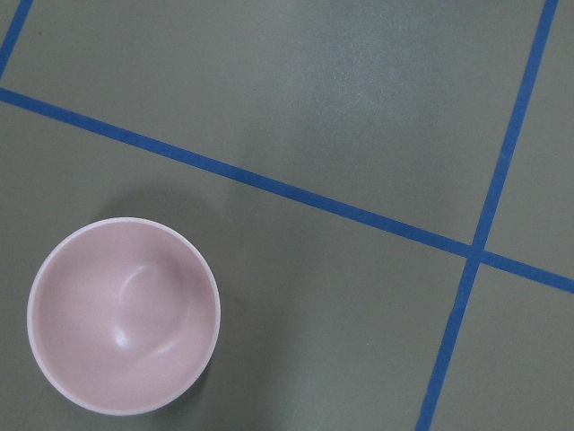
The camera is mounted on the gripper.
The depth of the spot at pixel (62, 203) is 323 millimetres.
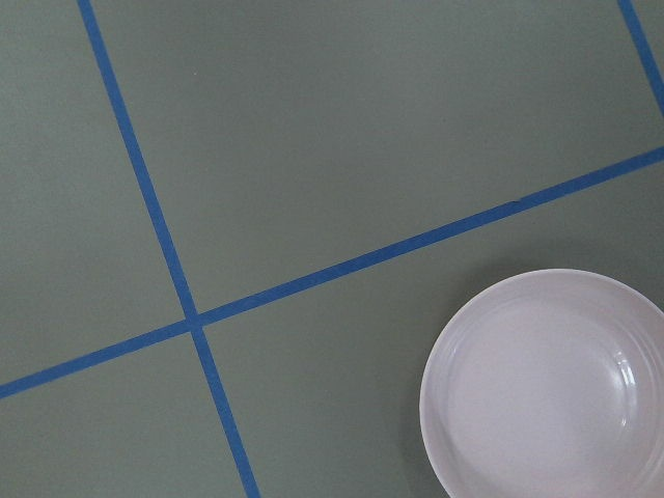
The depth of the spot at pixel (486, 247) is 377 millimetres.
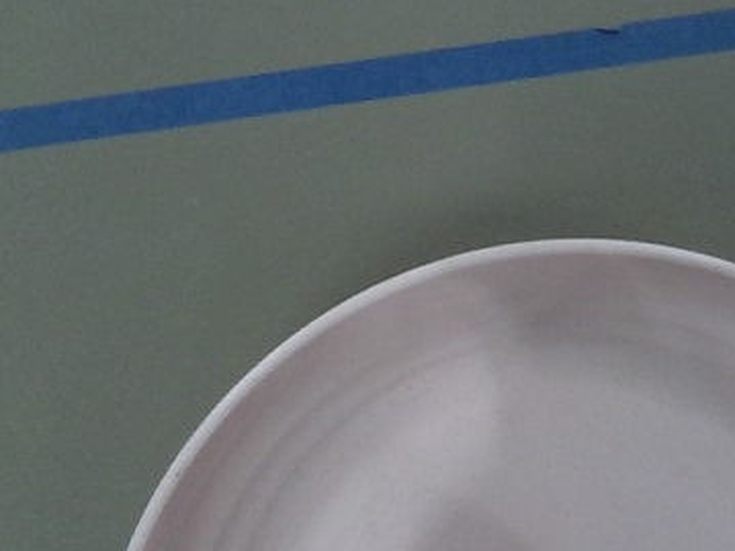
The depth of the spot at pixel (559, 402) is 212 millimetres.
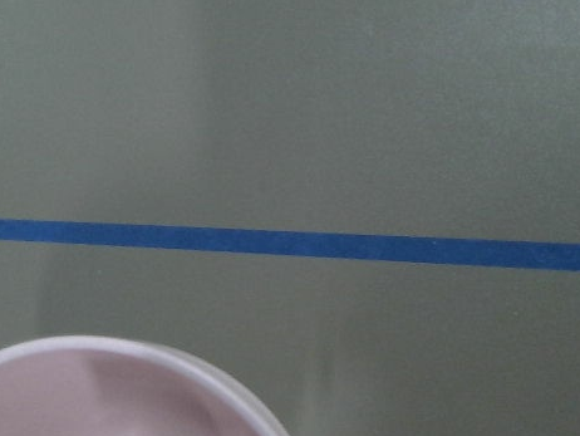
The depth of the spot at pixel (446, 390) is 221 millimetres.
